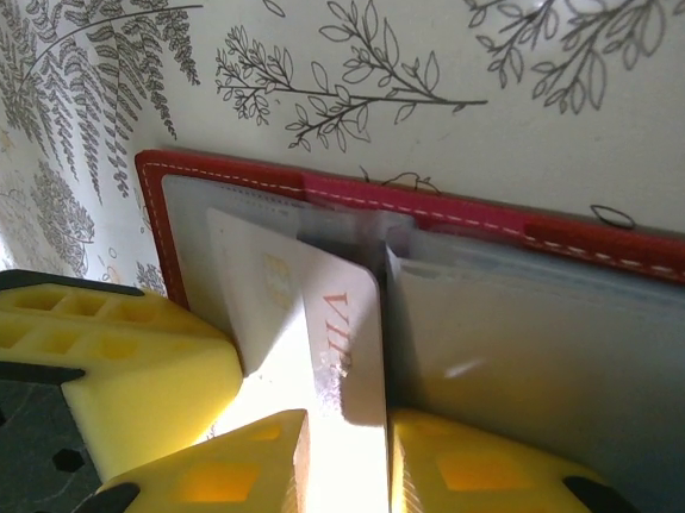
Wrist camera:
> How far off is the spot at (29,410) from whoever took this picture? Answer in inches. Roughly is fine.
Approx. 4 in.
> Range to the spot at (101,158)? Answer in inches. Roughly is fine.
Approx. 6 in.
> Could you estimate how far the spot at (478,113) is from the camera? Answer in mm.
Approx. 63 mm.
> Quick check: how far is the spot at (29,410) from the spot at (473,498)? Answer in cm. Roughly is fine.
Approx. 9 cm.
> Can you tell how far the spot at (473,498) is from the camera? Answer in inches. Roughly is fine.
Approx. 2 in.
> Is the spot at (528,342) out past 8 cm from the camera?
Nope.
